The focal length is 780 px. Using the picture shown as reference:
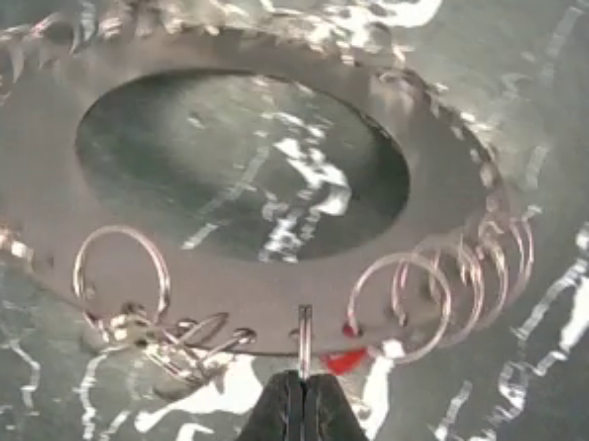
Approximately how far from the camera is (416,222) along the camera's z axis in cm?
24.4

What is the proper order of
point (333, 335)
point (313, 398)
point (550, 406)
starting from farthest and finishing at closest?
point (550, 406) → point (333, 335) → point (313, 398)

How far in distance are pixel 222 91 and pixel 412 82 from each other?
0.064 meters

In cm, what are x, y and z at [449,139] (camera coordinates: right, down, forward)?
(5.0, -2.5, 24.9)

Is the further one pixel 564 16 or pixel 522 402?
pixel 522 402

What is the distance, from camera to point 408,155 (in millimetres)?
260

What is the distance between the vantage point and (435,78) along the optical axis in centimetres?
26.5

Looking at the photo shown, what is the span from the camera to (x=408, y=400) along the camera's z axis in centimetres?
28.4

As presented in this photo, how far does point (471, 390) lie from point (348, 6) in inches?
5.63

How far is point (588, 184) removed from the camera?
269mm

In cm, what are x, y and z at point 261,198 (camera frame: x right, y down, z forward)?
(-1.1, -0.7, 27.4)

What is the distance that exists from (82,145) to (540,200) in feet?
0.527

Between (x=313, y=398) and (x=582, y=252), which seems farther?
(x=582, y=252)

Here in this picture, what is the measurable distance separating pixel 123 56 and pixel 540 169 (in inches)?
5.72

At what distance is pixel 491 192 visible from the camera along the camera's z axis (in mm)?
236

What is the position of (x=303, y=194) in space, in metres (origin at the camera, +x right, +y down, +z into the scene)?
(0.003, -0.009, 0.273)

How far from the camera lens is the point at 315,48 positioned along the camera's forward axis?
0.259 meters

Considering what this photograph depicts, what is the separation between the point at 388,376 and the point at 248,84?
0.116 meters

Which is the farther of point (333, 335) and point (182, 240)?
point (182, 240)

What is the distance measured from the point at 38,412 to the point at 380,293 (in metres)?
0.157

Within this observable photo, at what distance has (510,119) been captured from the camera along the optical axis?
267 mm

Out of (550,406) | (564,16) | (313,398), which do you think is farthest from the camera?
(550,406)

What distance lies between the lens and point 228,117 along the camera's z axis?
0.886ft
